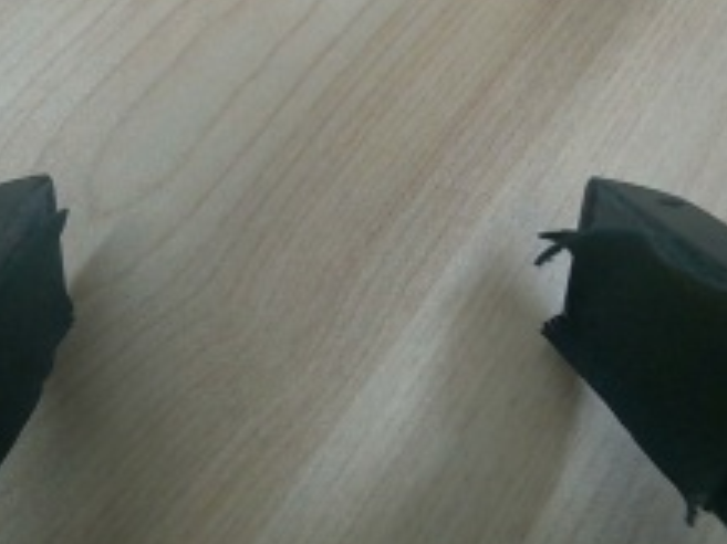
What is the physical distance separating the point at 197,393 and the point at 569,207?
6.4 cm

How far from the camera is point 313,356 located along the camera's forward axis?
4.10 inches

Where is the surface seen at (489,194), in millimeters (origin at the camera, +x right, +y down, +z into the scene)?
(19, -12, 116)

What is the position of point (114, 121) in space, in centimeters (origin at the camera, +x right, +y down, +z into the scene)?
(-3.9, -2.4, 10.8)

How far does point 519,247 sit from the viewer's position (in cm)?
11.4

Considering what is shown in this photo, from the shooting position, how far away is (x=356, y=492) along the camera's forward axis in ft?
0.329

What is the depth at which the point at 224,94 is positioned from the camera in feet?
0.369

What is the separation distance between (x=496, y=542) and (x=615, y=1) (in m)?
0.092

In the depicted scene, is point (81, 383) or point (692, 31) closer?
point (81, 383)

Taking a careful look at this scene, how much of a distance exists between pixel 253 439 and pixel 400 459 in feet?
0.067

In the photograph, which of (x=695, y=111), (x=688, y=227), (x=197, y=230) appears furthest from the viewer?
(x=695, y=111)

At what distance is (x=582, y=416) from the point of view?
109 mm

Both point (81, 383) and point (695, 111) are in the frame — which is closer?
point (81, 383)

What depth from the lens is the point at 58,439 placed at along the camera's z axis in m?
0.095

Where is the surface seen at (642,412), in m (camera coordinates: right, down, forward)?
(0.031, 0.016, 0.087)

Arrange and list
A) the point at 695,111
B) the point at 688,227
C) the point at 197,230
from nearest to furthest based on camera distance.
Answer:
the point at 688,227, the point at 197,230, the point at 695,111

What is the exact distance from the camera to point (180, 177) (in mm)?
108

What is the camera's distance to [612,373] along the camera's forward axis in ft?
0.302

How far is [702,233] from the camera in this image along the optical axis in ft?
0.271

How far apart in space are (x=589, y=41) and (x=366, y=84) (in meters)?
0.040

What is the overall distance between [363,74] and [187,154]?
0.032 metres
